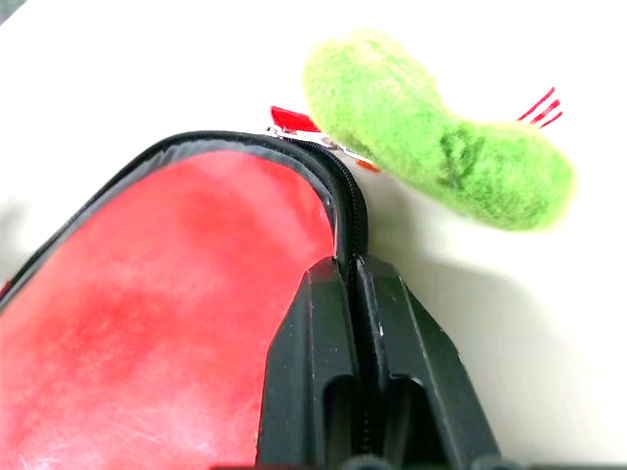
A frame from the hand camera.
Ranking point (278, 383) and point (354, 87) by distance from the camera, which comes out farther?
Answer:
Point (354, 87) is deeper.
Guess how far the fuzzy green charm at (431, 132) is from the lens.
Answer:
The camera is 88 mm from the fuzzy green charm at (431, 132).
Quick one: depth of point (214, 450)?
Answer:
89 mm.
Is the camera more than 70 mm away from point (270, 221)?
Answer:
yep
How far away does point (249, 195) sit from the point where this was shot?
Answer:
That's 122 mm.
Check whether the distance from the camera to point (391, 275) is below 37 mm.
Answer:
nope
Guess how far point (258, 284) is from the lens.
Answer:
About 106 mm from the camera.
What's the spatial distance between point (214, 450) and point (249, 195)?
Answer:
It comes to 71 mm.
